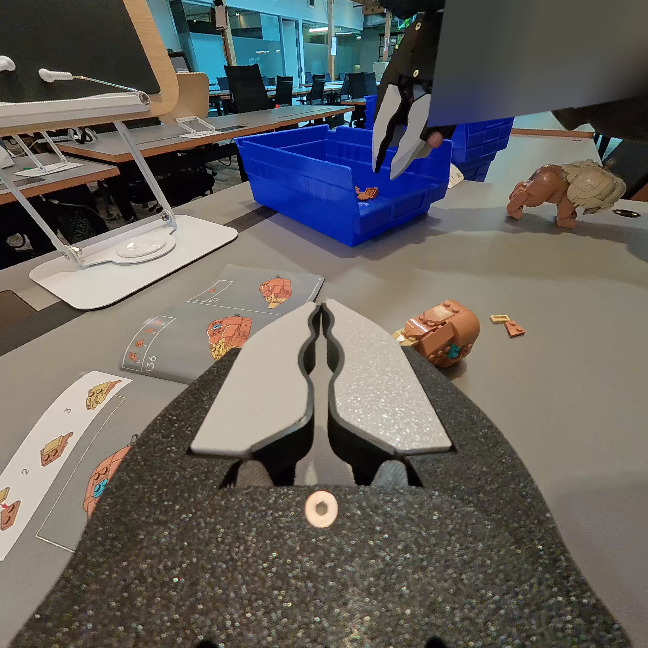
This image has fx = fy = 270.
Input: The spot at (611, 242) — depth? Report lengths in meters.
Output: 0.372 m
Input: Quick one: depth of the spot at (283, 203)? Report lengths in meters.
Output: 0.448 m
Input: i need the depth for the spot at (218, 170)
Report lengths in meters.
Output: 4.013 m
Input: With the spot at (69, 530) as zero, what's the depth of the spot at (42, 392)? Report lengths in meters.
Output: 0.077 m
